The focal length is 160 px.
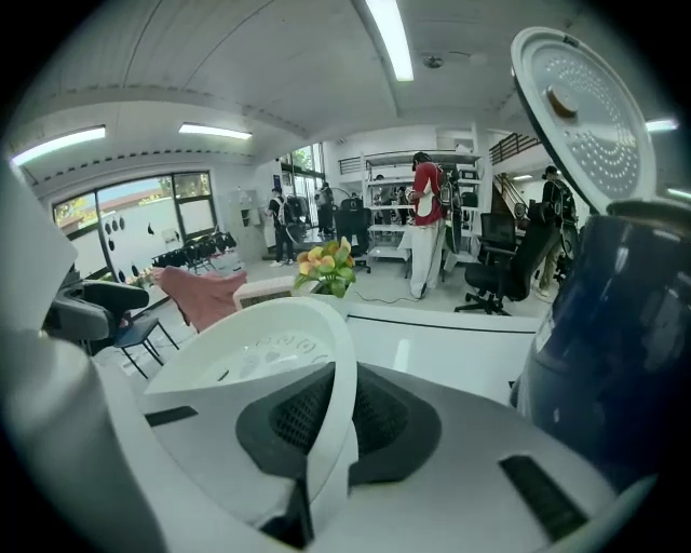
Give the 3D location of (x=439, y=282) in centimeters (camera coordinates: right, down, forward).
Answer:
(131.2, 1.9, 207.5)

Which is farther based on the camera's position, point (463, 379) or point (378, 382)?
point (463, 379)

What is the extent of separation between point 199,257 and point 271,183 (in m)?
3.071

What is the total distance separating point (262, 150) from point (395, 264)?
13.396ft

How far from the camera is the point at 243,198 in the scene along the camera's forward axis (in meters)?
3.192

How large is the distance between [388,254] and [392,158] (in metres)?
1.697

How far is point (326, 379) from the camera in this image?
0.284 ft

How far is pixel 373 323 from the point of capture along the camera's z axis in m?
0.290

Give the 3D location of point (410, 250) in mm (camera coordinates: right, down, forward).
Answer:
(901, -426, 2129)

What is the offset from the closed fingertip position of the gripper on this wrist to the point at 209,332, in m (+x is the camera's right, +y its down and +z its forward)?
(-0.150, 0.006, 0.047)

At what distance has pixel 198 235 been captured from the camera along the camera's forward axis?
9.179 ft

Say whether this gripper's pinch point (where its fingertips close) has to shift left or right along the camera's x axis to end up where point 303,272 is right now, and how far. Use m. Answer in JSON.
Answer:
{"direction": "left", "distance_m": 0.062}

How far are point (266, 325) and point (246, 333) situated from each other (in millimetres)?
29

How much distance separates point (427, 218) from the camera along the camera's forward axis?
4.759 ft

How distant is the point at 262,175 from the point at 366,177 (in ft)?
9.753

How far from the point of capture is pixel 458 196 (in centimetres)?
133.1

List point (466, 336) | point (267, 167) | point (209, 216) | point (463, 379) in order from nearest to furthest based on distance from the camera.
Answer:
point (463, 379) → point (466, 336) → point (209, 216) → point (267, 167)

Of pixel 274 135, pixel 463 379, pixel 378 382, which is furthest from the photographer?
pixel 274 135

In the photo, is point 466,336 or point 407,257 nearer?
point 466,336

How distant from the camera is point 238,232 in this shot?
10.626ft

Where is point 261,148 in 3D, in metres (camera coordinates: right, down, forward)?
(-1.930, -3.076, 2.925)

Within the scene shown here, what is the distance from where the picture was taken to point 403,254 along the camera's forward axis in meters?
2.131

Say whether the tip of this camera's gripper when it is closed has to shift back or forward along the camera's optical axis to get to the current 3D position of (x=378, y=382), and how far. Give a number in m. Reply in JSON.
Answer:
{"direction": "back", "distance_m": 0.023}

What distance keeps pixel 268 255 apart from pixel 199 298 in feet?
10.108

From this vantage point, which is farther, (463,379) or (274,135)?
(274,135)

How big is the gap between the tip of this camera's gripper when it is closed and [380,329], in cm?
18.1

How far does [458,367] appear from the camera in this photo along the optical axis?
0.181m
